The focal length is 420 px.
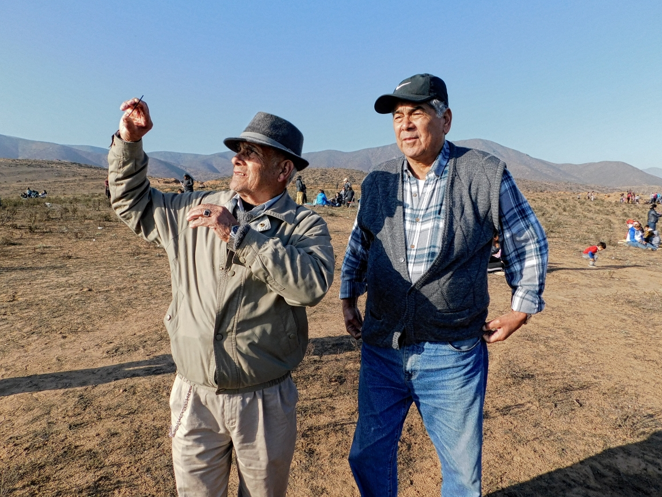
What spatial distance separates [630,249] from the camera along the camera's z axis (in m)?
12.8

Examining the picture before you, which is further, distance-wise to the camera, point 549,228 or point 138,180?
point 549,228

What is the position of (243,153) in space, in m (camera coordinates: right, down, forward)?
(-0.39, -0.42, 1.87)

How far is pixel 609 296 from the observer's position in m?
7.20

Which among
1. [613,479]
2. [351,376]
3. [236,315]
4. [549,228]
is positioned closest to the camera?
[236,315]

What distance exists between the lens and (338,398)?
11.8 ft

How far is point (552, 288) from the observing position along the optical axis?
25.1 ft

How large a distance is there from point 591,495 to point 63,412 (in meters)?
3.77

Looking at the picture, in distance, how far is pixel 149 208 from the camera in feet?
6.04

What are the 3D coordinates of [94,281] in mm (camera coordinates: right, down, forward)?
(-3905, 551, 6939)

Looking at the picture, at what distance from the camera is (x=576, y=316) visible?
240 inches

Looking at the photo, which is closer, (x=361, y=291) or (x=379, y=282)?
(x=379, y=282)

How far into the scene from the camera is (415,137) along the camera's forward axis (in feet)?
5.98

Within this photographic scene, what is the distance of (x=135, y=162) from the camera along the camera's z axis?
5.57 feet

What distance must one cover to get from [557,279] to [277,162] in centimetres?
811

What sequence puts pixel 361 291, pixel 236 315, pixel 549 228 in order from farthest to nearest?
1. pixel 549 228
2. pixel 361 291
3. pixel 236 315

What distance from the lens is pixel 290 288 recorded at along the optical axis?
61.1 inches

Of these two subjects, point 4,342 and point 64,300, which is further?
point 64,300

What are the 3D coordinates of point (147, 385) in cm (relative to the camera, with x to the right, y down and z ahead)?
(-162, 121, 372)

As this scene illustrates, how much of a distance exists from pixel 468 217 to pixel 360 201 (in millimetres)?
560

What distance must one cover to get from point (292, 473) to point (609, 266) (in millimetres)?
9949

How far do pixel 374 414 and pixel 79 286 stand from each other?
6.31 metres

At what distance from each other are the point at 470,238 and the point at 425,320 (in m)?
0.39
